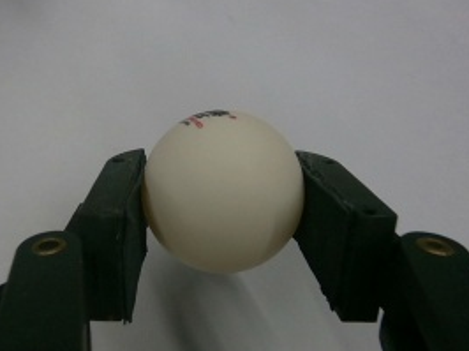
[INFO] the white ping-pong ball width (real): 3.1 centimeters
